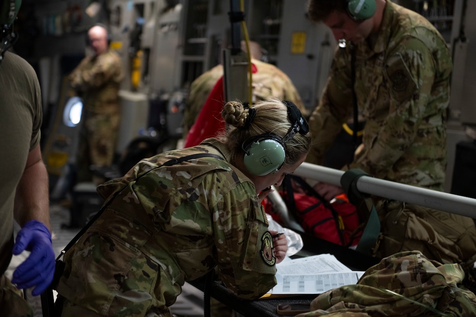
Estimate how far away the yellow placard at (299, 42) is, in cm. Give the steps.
Opposite edges: (299, 31), (297, 53)
Actual size ≈ 18.9 cm
Size in the image = √((299 − 297)² + (53 − 31)²) = 22 px
Focal length ≈ 520 px
Depth = focal length × actual size ÷ size in the image = 520 × 18.9 ÷ 22 = 446.7 cm
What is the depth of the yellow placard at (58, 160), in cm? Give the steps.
Opposite edges: (47, 159), (67, 159)
Actual size ≈ 25.3 cm
Size in the image = 67 − 47 = 20 px
Depth = focal length × actual size ÷ size in the image = 520 × 25.3 ÷ 20 = 657.8 cm
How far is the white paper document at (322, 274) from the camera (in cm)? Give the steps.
Opposite edges: (270, 290), (363, 273)
Actual size ≈ 29.5 cm
Size in the image = √((363 − 270)² + (290 − 273)²) = 95 px
Depth = focal length × actual size ÷ size in the image = 520 × 29.5 ÷ 95 = 161.5 cm
